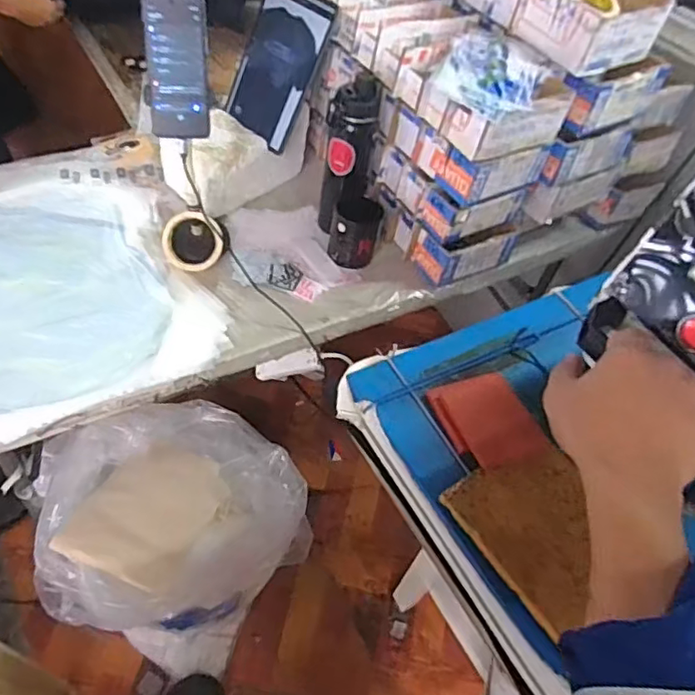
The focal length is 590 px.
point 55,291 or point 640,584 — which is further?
point 55,291

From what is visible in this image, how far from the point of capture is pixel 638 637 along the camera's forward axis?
305 millimetres

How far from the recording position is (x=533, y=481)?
0.568 meters

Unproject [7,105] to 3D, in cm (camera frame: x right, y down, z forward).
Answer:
(-104.5, -74.5, 173.7)

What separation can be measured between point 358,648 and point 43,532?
2.525 feet

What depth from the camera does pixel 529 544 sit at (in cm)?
53.5

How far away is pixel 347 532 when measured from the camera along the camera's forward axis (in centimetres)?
158.1

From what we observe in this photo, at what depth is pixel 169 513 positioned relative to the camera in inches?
36.94

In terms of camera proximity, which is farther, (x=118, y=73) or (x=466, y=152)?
(x=118, y=73)

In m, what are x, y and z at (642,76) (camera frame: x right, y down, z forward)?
(0.436, -0.402, 0.907)

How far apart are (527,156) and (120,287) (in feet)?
2.153

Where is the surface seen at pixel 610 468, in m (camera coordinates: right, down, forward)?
(0.164, 0.076, 0.380)

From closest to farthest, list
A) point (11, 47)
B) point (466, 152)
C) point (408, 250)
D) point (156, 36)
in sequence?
1. point (156, 36)
2. point (466, 152)
3. point (408, 250)
4. point (11, 47)

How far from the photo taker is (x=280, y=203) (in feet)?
3.649

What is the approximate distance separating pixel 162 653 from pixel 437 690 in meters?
0.609

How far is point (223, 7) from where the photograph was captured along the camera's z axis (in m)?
1.705

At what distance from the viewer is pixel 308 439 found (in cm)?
163.9

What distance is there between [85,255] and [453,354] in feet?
2.093

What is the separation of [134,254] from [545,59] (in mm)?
714

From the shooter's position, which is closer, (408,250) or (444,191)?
(444,191)

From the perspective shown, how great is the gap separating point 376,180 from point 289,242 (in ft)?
0.654

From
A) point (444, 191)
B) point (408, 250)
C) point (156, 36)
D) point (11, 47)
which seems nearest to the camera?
point (156, 36)

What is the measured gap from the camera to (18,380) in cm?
78.1
